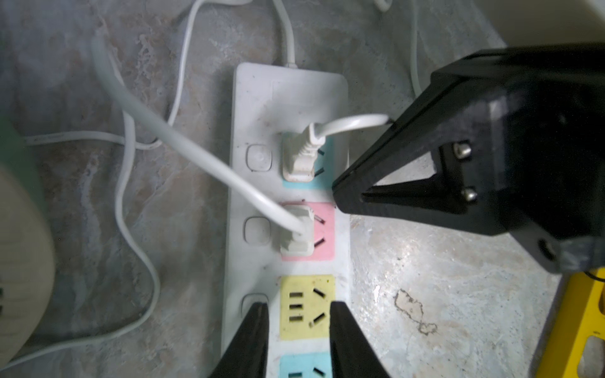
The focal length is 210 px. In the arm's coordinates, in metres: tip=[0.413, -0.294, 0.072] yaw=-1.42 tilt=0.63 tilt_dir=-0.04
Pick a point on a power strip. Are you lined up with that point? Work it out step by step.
Power strip: pixel (282, 99)
Where the gripper would land if lowered vertically: (292, 288)
Gap right in the image: about -0.006 m
Gap up in the image: about 0.112 m
Image right, in the arm's axes = (cos(yaw), sin(yaw)) = (cos(-1.42), sin(-1.42)) = (0.150, -0.989)
Image up, in the arm's axes = (-sin(yaw), cos(yaw)) = (0.989, 0.150)
Move = gap right * image right + gap up * image up = -0.006 * (0.150, -0.989) + 0.112 * (0.989, 0.150) = (0.110, 0.023) m
Goal = tip + move = (0.413, -0.294) + (0.110, 0.023) = (0.523, -0.271) m
Length of the move = sqrt(0.110^2 + 0.023^2) = 0.112 m
Lined up (within 0.02 m)? 0.112 >= 0.02, so no
